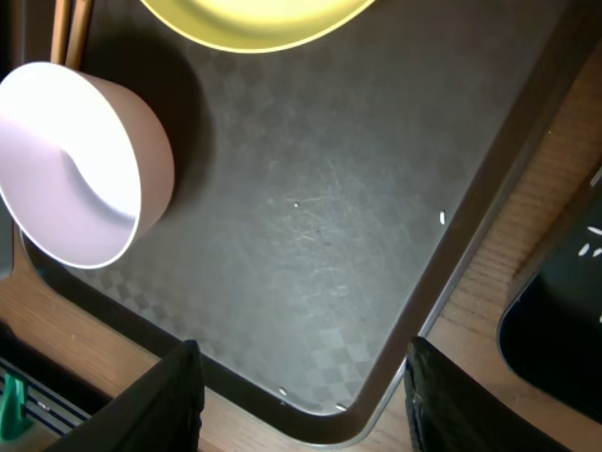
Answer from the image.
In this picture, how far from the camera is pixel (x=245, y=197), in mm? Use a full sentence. Pixel (x=245, y=197) appears at a camera distance of 247mm.
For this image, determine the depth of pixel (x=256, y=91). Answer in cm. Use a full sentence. The depth of pixel (x=256, y=91) is 22.3cm.
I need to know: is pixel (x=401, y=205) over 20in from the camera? No.
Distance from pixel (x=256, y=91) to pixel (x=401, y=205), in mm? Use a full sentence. As the crow flies, pixel (x=401, y=205) to pixel (x=256, y=91) is 100mm.
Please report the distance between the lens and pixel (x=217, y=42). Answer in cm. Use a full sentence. Seen from the camera, pixel (x=217, y=42) lies at a depth of 20.6cm.
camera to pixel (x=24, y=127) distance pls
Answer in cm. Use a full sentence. The distance between the lens and pixel (x=24, y=127) is 25.0cm.
